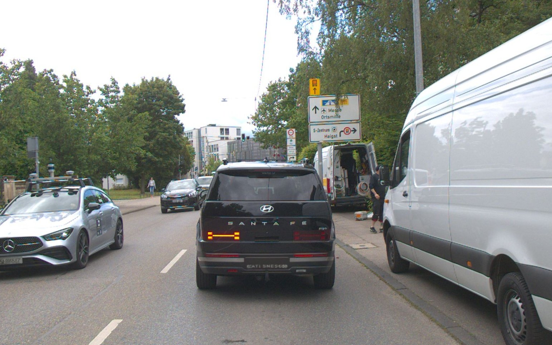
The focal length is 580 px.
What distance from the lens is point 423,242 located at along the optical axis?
737cm

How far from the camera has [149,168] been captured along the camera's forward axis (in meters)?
58.3

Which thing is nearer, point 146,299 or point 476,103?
point 476,103

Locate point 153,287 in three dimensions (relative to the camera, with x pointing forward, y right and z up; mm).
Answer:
(8069, -1720, -1531)

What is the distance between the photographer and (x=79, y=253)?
10.0m

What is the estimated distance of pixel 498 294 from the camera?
5209mm

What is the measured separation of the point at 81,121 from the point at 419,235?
2985 centimetres

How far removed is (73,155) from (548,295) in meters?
30.2

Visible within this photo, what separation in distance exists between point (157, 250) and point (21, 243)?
3065 millimetres

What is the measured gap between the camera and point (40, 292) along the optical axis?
313 inches

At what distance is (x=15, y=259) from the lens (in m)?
9.71

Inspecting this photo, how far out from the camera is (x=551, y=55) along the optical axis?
432cm

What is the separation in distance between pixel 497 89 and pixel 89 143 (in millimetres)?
29226

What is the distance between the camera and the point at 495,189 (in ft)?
16.7

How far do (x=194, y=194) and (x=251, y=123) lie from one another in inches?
1393

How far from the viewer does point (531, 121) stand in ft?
14.8

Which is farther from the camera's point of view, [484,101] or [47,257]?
[47,257]

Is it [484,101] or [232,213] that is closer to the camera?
[484,101]

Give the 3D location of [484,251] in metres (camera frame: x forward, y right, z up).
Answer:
(5.47, 1.97, -0.71)

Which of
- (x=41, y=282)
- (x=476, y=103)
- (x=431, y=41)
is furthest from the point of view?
(x=431, y=41)

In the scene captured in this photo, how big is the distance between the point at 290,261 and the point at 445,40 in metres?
12.4

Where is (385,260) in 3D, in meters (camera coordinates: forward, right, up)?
(10.28, 1.94, -1.49)

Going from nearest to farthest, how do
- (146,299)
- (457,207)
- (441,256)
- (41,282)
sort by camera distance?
(457,207)
(441,256)
(146,299)
(41,282)
